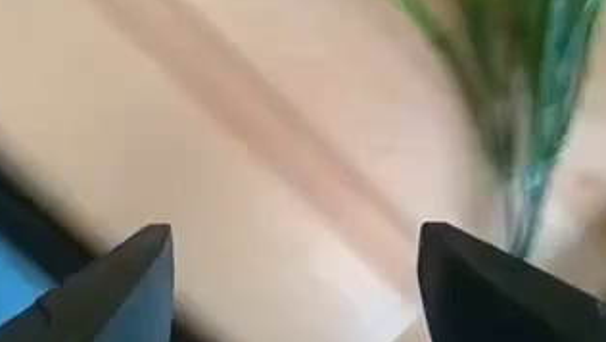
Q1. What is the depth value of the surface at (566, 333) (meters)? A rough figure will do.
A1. 0.07 meters

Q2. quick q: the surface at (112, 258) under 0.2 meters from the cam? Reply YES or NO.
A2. YES

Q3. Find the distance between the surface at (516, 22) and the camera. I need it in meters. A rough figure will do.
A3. 0.26 meters

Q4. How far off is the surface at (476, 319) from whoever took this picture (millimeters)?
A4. 93 millimeters

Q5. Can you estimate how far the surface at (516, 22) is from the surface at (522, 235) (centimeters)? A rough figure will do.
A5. 9 centimeters

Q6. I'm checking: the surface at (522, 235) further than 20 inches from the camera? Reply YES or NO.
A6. NO

